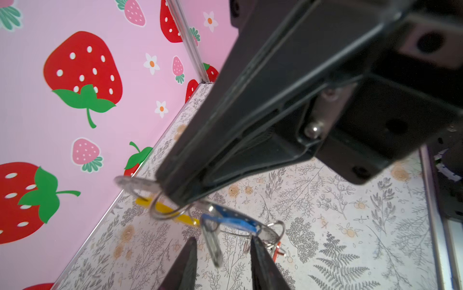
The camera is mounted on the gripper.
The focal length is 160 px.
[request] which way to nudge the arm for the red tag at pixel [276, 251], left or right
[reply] right
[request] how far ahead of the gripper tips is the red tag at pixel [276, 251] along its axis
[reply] 5.0 inches
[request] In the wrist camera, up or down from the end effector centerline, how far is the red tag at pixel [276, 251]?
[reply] down by 7.8 inches
